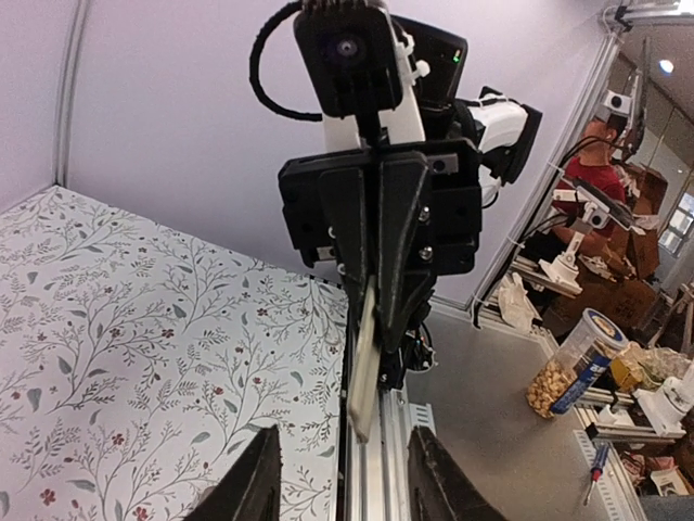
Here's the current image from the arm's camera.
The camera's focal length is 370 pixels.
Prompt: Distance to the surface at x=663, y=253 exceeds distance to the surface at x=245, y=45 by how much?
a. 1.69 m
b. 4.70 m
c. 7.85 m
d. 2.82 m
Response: d. 2.82 m

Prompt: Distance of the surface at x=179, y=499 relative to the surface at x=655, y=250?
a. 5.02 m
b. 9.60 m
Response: a. 5.02 m

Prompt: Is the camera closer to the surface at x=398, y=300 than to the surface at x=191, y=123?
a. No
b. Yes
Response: b. Yes

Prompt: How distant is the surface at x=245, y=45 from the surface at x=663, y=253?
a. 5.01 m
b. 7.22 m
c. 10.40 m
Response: a. 5.01 m

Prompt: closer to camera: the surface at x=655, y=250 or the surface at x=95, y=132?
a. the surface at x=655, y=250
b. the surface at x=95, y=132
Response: b. the surface at x=95, y=132

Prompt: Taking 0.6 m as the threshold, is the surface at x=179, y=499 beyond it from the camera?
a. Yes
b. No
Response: b. No

